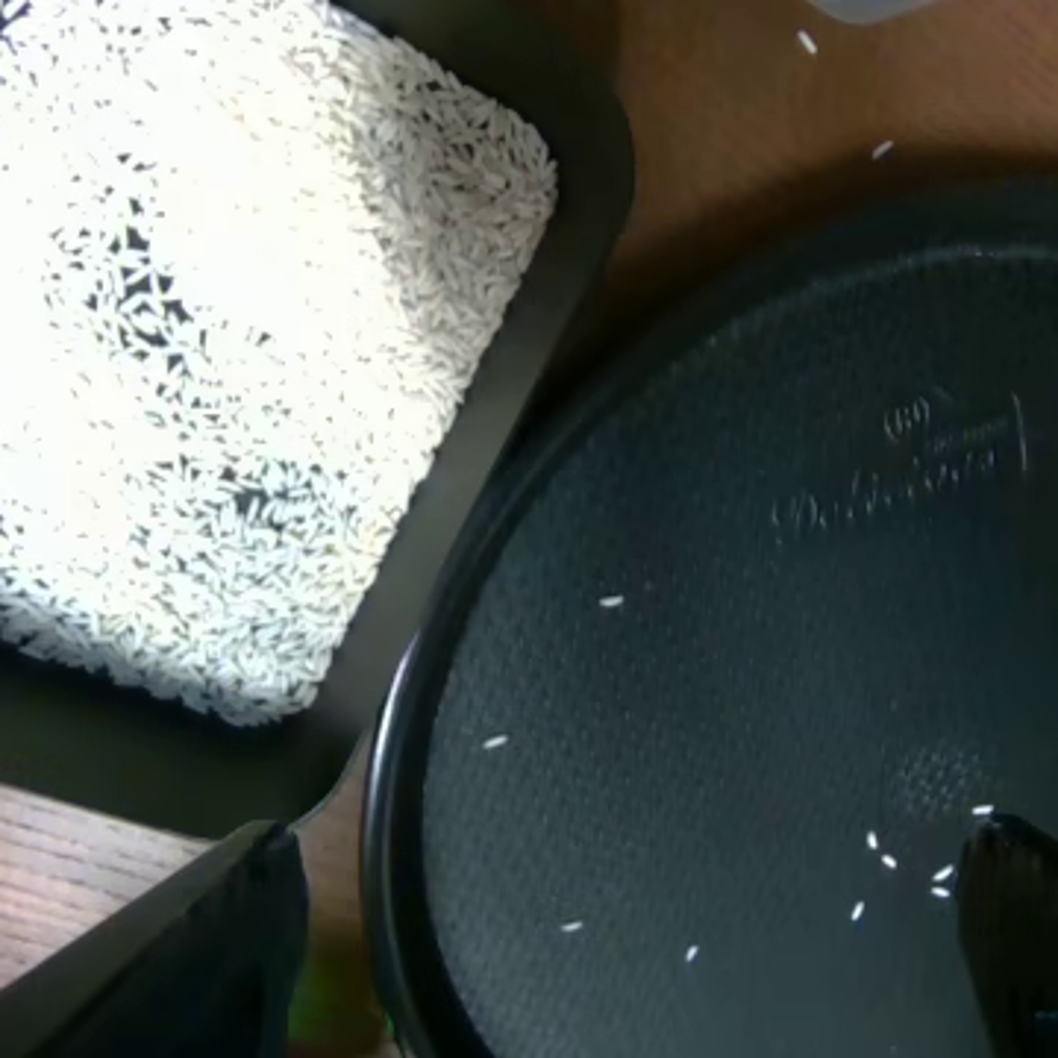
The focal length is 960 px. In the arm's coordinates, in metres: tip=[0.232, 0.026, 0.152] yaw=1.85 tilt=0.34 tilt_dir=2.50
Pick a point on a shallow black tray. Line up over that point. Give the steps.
Shallow black tray: at (45, 721)
Going straight down, the gripper lands at: (468, 516)
Gap right in the image ≈ -0.097 m
Gap up in the image ≈ -0.040 m
Image right, in the arm's axes = (cos(yaw), sin(yaw)) = (cos(1.85), sin(1.85)) = (-0.276, 0.961)
Image up, in the arm's axes = (-sin(yaw), cos(yaw)) = (-0.961, -0.276)
Move = gap right × image right + gap up × image up = -0.097 × (-0.276, 0.961) + (-0.040) × (-0.961, -0.276) = (0.065, -0.082) m
Target = tip + move = (0.232, 0.026) + (0.065, -0.082) = (0.297, -0.056) m
Distance to move = √(0.065² + (-0.082)²) = 0.105 m
Lined up before the move (within 0.02 m)? 0.105 ≥ 0.02, so no
